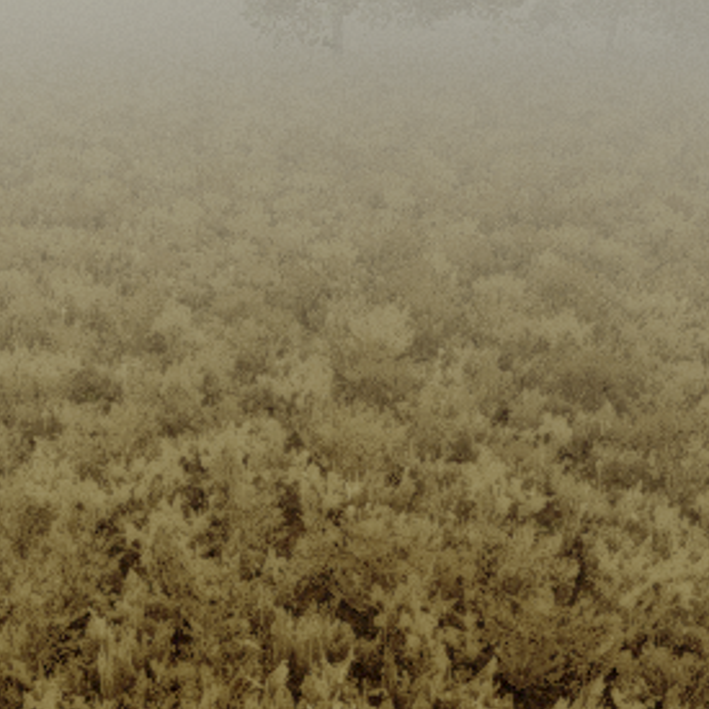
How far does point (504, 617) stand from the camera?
4428 mm

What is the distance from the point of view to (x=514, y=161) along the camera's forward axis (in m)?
15.6

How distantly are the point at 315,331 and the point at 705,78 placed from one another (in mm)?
30195

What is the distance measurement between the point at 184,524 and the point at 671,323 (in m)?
6.33

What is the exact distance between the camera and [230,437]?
19.1 feet

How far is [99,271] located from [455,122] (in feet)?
41.7

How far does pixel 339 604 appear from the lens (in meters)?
5.08

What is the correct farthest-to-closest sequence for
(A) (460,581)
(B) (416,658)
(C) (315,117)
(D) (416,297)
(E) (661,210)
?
(C) (315,117), (E) (661,210), (D) (416,297), (A) (460,581), (B) (416,658)

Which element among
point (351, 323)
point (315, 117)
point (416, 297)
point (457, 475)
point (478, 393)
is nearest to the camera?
point (457, 475)

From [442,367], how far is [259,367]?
1.78 m

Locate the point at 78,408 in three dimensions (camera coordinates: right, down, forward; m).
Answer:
(-2.17, 0.43, 6.18)

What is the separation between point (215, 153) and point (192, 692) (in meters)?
14.9

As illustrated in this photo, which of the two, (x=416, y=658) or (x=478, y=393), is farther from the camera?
(x=478, y=393)

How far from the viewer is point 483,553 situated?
5.59 metres

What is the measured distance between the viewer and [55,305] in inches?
327

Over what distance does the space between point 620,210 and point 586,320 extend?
5730mm

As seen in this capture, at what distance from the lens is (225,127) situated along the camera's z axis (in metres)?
18.8

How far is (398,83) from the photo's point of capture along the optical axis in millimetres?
29756

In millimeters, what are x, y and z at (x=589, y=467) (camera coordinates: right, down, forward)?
(1842, 972, 7005)

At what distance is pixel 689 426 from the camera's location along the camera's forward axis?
6.70 m

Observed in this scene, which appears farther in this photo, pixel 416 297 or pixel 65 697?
pixel 416 297

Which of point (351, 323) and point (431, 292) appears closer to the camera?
point (351, 323)
